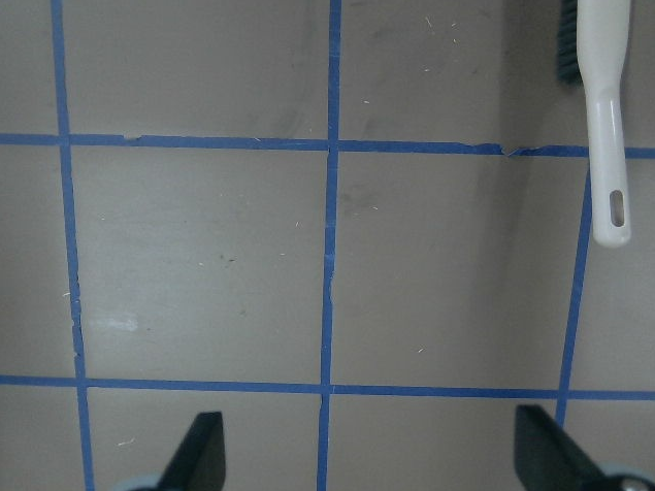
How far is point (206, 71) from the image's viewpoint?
0.423 m

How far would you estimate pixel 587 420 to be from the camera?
0.485 m

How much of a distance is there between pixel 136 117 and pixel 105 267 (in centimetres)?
14.6

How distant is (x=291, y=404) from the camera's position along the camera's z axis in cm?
48.6

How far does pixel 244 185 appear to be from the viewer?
0.442m

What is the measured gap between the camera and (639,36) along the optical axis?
1.354ft

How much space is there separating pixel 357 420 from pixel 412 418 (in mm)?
56

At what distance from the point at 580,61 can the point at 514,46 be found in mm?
62

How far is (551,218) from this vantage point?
445mm

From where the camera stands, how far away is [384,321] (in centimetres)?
46.7

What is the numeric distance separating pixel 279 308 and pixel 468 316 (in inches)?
7.27

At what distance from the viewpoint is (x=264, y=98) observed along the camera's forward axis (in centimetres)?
42.7

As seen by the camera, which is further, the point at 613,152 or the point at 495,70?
the point at 495,70

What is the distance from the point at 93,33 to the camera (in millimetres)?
418

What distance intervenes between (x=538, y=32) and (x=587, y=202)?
6.24 inches

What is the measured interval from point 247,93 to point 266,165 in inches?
2.57

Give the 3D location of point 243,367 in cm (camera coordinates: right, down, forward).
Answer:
(-8.3, 12.2, 47.8)

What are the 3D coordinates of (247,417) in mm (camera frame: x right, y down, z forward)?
(-82, 176, 489)

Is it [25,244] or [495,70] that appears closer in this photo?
[495,70]

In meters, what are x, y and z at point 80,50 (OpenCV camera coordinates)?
(-0.217, -0.172, 0.421)

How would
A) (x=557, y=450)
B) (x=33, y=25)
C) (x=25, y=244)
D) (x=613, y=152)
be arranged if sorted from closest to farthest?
1. (x=557, y=450)
2. (x=613, y=152)
3. (x=33, y=25)
4. (x=25, y=244)

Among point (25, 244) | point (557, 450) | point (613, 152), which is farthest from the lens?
point (25, 244)

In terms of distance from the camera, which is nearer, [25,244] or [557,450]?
[557,450]
